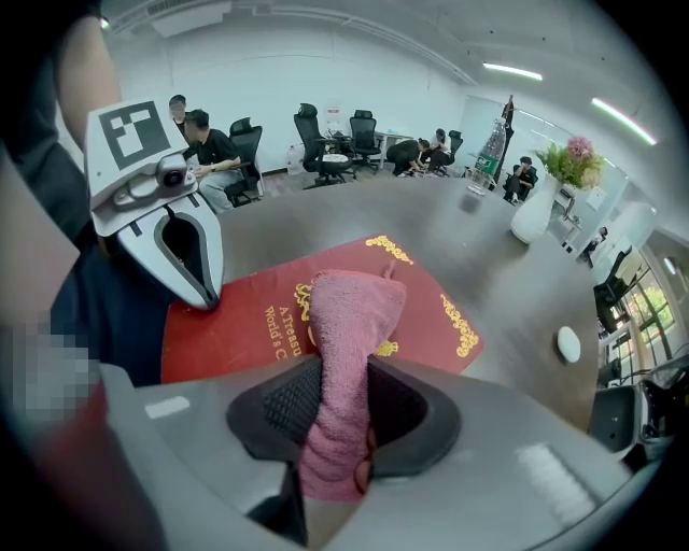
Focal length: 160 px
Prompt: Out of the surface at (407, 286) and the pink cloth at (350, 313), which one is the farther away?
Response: The surface at (407, 286)

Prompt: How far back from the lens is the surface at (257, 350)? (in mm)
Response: 112 millimeters

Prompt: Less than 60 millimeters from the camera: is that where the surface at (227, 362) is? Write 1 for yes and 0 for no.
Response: 0

